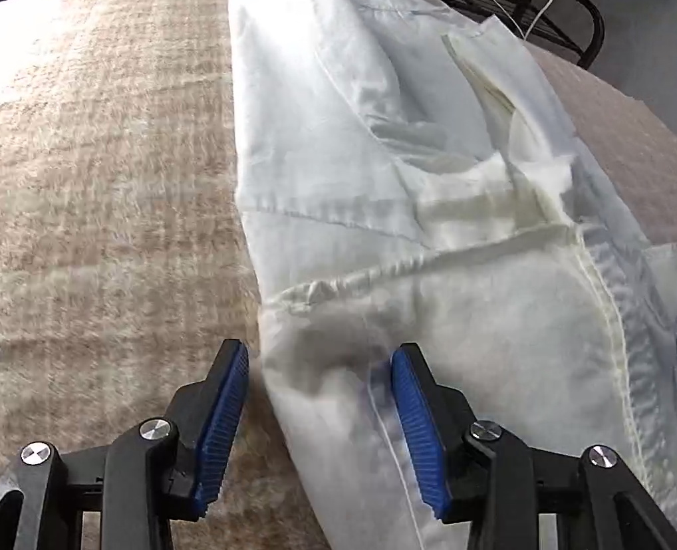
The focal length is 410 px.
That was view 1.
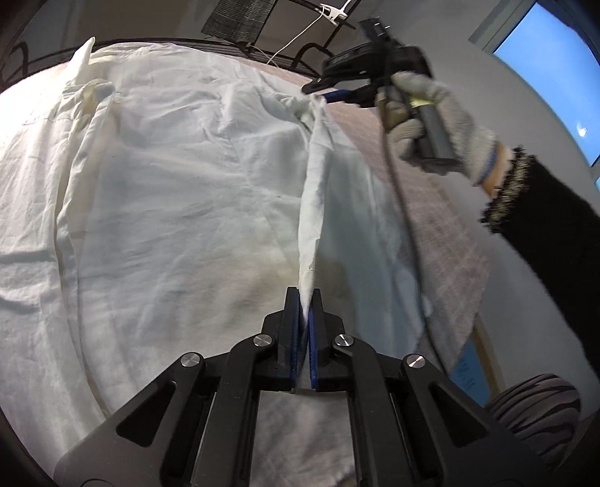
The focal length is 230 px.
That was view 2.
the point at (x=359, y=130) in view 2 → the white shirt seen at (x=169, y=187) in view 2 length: 39.3 cm.
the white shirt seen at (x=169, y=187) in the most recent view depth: 13.6 cm.
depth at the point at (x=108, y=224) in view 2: 10.2 cm.
